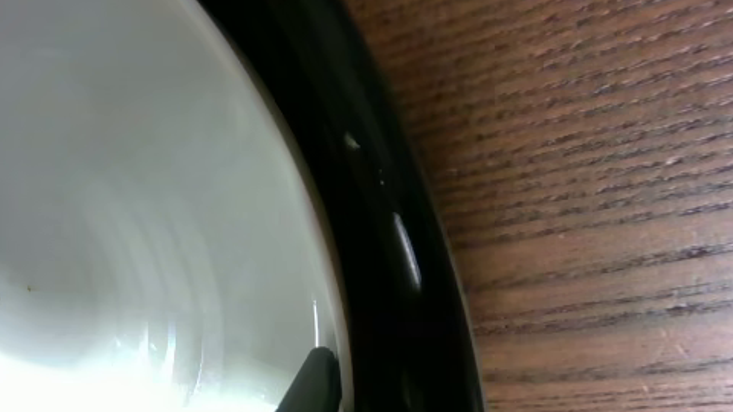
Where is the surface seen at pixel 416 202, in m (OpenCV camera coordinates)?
(0.008, -0.001, 0.086)

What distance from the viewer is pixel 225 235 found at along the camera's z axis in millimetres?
99

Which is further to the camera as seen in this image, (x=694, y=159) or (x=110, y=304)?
(x=110, y=304)

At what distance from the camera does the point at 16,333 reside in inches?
5.05

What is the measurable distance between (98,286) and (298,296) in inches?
2.08

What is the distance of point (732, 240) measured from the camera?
7.8 centimetres

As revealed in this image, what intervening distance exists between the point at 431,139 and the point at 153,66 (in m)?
0.054

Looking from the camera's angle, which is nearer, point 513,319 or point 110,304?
point 513,319

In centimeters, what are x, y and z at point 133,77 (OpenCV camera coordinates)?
(-4.5, -2.5, 9.3)

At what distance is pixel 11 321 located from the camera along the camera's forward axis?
0.127 m

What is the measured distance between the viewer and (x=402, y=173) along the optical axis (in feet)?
0.278

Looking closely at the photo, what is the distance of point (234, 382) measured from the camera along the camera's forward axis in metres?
0.109

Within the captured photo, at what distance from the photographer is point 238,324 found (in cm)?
10.5

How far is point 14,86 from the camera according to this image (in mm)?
103

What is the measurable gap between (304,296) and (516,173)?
1.80 inches

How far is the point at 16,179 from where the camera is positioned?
112 mm

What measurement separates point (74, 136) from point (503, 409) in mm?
104

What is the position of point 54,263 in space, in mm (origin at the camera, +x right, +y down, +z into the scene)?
(-76, 14, 116)

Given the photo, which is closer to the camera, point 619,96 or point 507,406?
point 619,96
